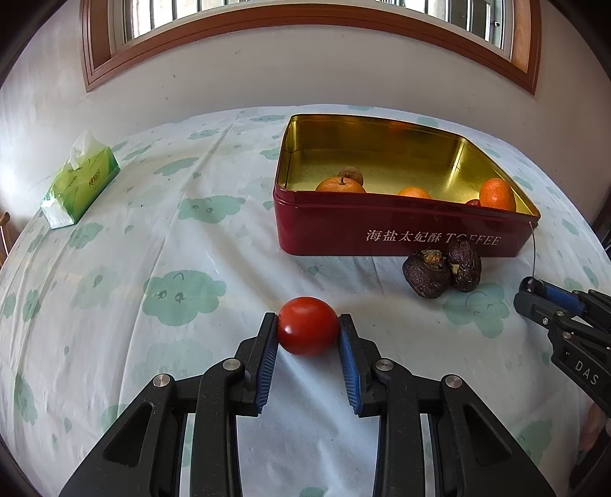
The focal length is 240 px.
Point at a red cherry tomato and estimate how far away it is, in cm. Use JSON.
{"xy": [308, 325], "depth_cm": 10.0}
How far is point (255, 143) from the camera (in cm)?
30.1
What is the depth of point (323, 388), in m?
0.106
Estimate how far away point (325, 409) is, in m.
0.099
